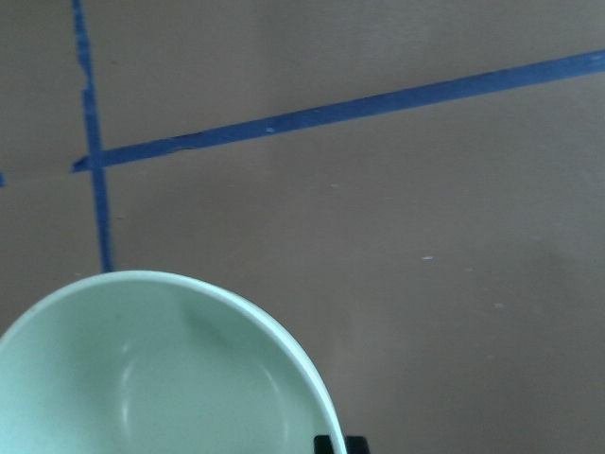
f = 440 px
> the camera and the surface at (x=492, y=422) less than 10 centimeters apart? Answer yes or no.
No.
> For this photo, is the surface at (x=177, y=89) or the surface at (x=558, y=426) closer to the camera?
The surface at (x=558, y=426).
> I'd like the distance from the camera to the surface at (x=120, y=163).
26.6 centimeters.
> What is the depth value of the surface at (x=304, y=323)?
23.7 centimeters.
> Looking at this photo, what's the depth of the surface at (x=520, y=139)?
21.5 centimeters.
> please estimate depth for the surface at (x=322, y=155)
23.7 centimeters.
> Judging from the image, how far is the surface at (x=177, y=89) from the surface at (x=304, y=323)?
15.4 centimeters.
